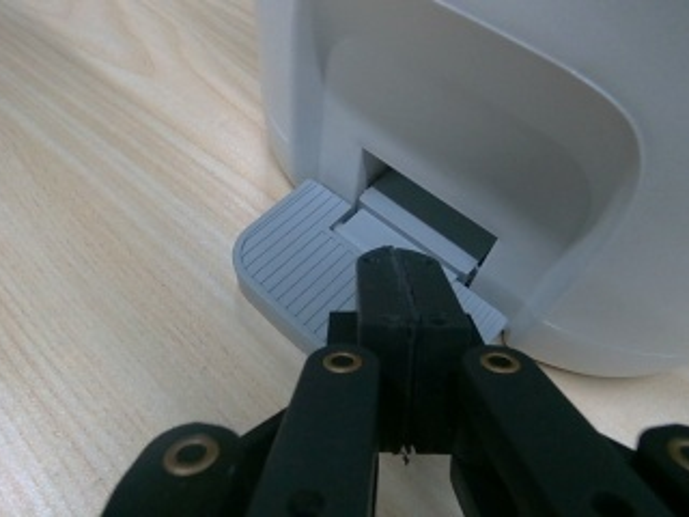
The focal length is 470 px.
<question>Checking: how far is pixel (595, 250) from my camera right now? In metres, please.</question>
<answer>~0.085 m</answer>
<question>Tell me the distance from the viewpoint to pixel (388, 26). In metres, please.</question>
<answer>~0.085 m</answer>
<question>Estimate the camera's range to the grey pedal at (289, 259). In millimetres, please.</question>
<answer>~123 mm</answer>
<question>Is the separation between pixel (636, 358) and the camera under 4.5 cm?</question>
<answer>no</answer>
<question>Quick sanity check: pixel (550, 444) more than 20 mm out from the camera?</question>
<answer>yes</answer>
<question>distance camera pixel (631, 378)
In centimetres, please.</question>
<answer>~12.5 cm</answer>
